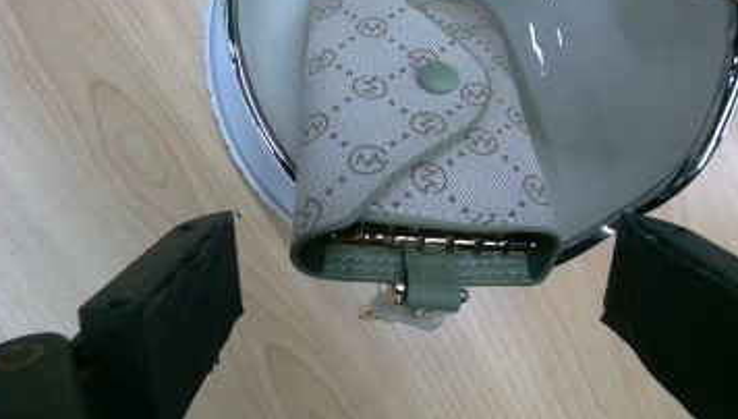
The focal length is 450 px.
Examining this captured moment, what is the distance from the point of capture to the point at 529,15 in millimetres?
149

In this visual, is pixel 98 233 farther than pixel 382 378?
No

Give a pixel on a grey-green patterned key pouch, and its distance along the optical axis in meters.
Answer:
(421, 133), 0.104 meters

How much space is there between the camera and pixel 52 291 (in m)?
0.179

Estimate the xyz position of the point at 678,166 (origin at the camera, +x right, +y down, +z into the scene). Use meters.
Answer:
(0.079, -0.011, 0.111)

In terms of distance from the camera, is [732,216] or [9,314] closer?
[9,314]

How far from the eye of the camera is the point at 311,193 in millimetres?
97

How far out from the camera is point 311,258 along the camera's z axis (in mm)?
107

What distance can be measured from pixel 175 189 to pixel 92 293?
5.2cm

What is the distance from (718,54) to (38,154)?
0.218 m

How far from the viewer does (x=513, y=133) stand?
0.377ft

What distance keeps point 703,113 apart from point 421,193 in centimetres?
7.5

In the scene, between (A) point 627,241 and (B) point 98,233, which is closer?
(A) point 627,241

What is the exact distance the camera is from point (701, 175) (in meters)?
0.235

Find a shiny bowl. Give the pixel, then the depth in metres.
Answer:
(629,90), 0.128 metres

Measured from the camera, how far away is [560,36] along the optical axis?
0.144m

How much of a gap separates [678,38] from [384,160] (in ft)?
0.278

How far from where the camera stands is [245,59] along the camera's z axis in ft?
0.383

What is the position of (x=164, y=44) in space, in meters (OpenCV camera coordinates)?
(-0.079, -0.064, 0.175)
